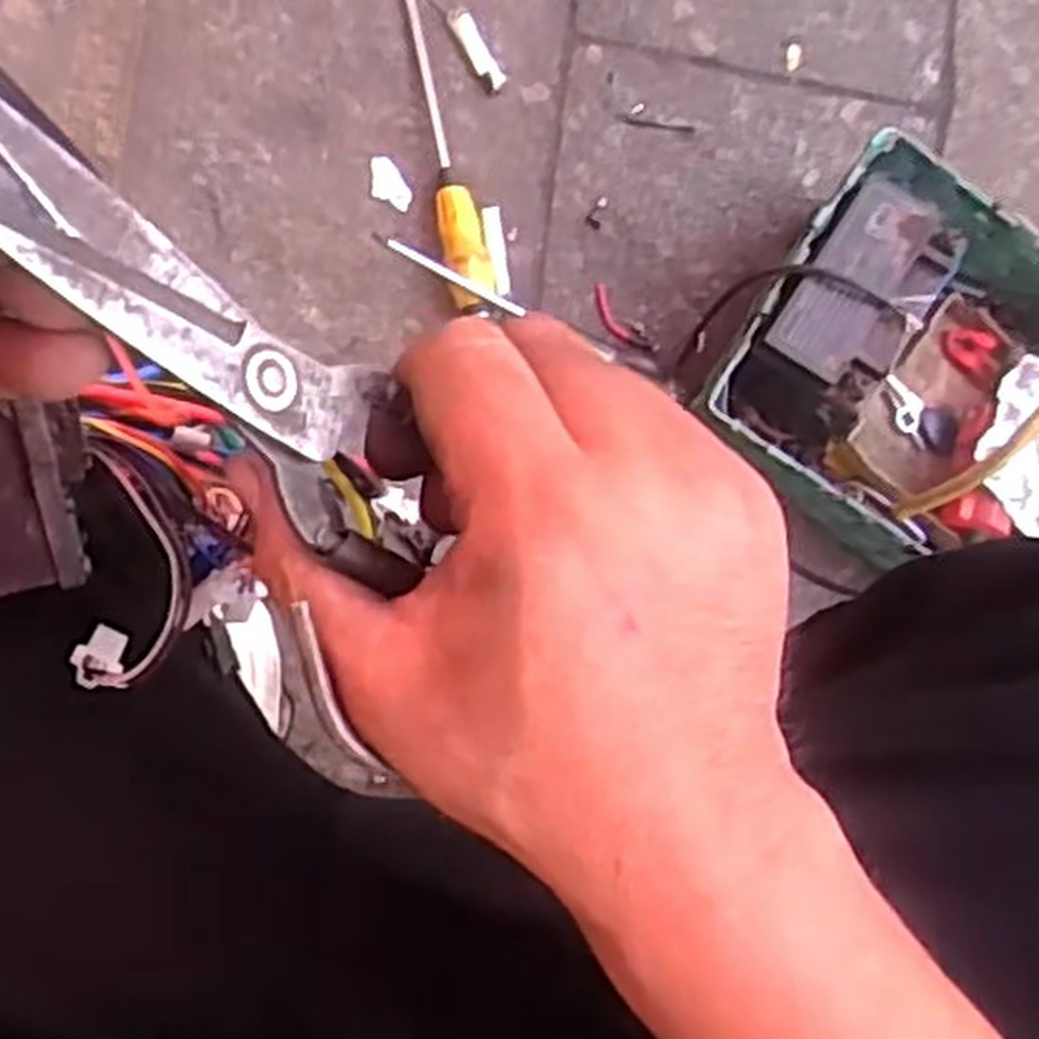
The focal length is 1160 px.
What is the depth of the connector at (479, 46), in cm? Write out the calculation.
Edge pixels: (453, 9), (499, 91)
Actual size ~ 6.8 cm
Apparent size = sqrt((499 - 453)**2 + (91 - 9)**2) = 94 px
Distance = focal length * actual size / apparent size = 1160 * 6.8 / 94 = 83.9 cm
